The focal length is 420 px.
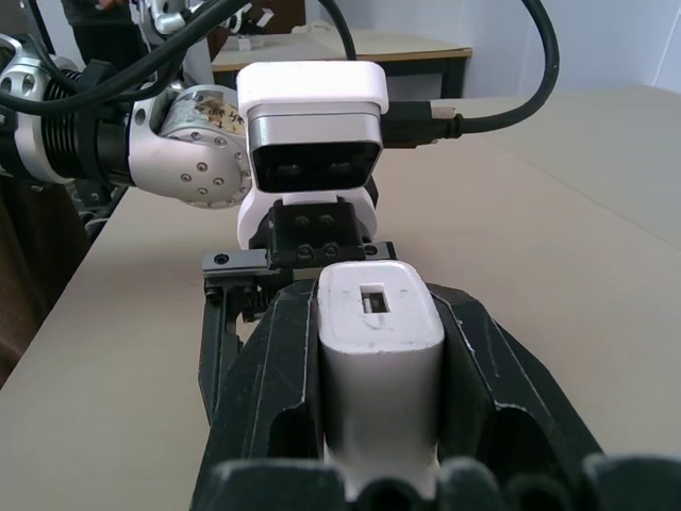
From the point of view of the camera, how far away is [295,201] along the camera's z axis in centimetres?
18.0

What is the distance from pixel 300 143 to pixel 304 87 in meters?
0.016

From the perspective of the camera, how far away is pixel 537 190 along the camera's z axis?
0.406 m

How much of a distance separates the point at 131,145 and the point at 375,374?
0.694 feet

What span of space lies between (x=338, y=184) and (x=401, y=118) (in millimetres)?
34

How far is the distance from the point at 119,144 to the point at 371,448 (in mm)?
221

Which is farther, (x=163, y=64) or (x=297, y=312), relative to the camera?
(x=163, y=64)

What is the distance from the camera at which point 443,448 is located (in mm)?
74

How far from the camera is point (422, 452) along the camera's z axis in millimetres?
78

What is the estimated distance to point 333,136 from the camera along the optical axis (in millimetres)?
126

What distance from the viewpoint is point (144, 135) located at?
0.738ft

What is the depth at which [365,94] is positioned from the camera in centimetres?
12.6

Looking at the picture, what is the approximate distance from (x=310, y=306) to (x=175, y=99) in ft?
0.681

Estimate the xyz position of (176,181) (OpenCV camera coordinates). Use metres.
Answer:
(-0.089, -0.041, 0.237)

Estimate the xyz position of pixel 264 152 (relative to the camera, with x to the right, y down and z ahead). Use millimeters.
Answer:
(-21, -31, 129)

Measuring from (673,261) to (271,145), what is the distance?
31.8 centimetres

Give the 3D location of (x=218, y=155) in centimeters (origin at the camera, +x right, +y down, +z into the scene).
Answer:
(-6.3, -5.4, 22.8)

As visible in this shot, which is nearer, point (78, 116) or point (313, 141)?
point (313, 141)

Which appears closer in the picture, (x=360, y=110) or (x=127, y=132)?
(x=360, y=110)

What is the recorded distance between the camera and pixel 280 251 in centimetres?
16.1

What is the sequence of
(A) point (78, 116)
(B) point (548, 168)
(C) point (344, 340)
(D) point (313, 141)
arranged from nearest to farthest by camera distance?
(C) point (344, 340) → (D) point (313, 141) → (A) point (78, 116) → (B) point (548, 168)

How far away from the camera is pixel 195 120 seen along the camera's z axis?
0.739 feet

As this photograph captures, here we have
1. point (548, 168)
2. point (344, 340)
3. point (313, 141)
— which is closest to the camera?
point (344, 340)
